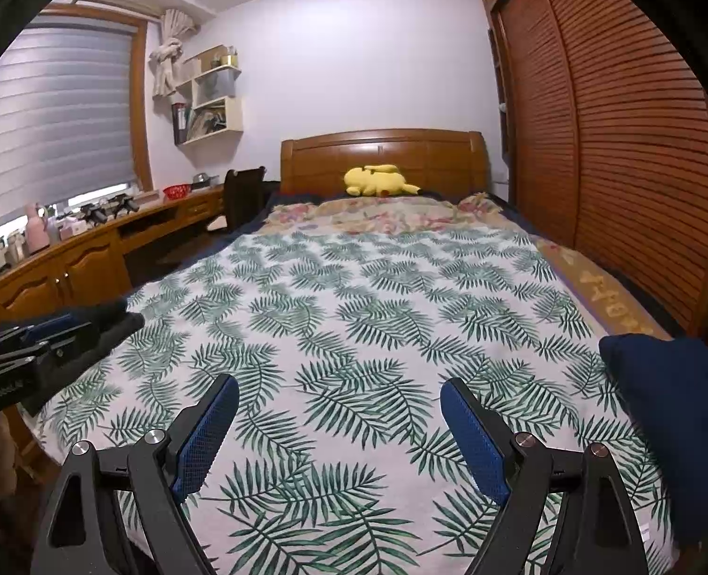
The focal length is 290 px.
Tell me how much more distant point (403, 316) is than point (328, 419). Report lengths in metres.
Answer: 0.23m
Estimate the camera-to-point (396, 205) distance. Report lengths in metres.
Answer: 1.55m
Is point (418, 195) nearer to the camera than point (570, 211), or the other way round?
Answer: point (570, 211)
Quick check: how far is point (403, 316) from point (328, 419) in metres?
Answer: 0.28m
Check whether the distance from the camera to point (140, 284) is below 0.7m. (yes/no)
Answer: no
